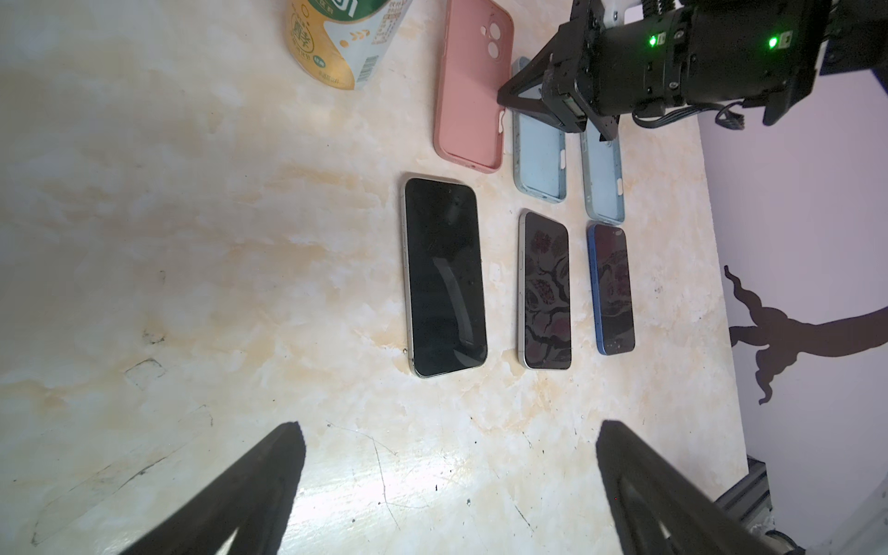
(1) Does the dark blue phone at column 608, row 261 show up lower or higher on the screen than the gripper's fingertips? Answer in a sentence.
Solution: The dark blue phone at column 608, row 261 is higher in the image.
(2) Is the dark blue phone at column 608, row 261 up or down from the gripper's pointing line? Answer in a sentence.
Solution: In the gripper's frame, the vertical direction toward the dark blue phone at column 608, row 261 is down.
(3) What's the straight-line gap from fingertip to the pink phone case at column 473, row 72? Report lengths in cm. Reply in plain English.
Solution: Straight-line range from the fingertips to the pink phone case: 30.5 cm.
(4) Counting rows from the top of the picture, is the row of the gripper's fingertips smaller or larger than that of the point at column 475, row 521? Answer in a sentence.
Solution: The row number is smaller for the gripper's fingertips.
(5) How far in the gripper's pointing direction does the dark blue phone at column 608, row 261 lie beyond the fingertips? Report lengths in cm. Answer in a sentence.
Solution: The gripper's remaining advance to be level with the dark blue phone is 28.4 cm.
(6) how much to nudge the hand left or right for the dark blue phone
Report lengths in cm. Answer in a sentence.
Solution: Compared with the fingertips, the dark blue phone sits off to the side by 20.0 cm to the right.
